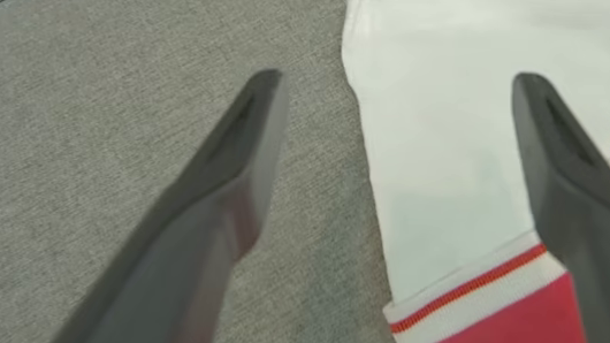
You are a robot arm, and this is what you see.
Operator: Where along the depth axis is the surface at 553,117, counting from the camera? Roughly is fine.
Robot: 9 centimetres, roughly.
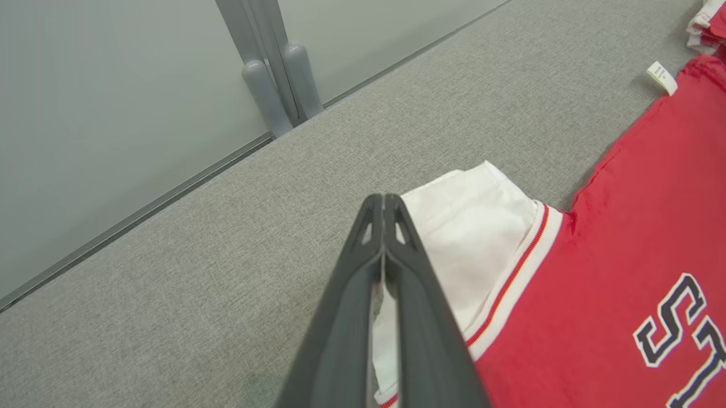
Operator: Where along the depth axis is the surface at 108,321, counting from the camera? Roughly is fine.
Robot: 21 centimetres, roughly.
